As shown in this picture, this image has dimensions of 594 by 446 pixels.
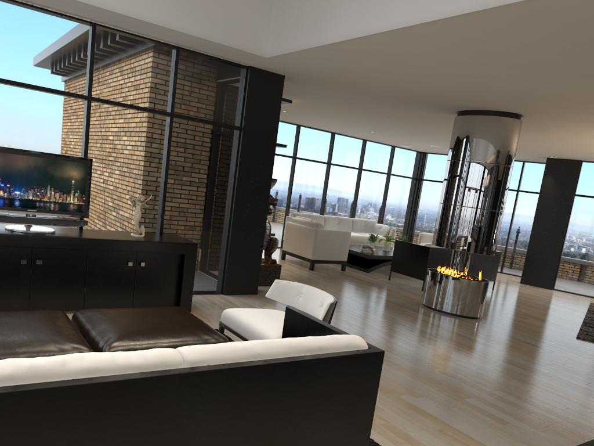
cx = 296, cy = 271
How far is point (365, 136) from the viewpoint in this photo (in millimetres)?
11732

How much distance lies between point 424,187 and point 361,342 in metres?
11.8

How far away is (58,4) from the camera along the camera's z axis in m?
4.51

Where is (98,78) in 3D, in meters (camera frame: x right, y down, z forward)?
(-1.99, -1.94, 5.13)

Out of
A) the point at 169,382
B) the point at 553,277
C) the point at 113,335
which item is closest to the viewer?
the point at 169,382

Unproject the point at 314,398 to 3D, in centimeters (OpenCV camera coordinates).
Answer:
(8, 57, 229)

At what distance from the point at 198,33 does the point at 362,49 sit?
1.61m

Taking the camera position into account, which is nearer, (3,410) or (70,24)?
(3,410)

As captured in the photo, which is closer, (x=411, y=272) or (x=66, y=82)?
(x=66, y=82)

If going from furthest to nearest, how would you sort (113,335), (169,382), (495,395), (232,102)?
(232,102) > (495,395) > (113,335) > (169,382)

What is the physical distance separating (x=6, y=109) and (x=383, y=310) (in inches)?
188

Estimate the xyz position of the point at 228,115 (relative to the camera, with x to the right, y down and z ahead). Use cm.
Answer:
(-80, -183, 601)

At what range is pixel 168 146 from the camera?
5.63 m

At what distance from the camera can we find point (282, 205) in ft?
37.5

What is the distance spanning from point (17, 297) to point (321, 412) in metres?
3.39

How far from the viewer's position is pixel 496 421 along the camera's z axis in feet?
12.2

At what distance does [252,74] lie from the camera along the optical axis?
5.96m

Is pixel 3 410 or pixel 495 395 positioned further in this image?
pixel 495 395

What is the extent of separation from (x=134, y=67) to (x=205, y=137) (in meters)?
1.05

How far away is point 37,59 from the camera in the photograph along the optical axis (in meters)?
4.81

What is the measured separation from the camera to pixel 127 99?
533cm

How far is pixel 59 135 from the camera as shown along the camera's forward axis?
16.6 ft

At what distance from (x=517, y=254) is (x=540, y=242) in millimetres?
1495
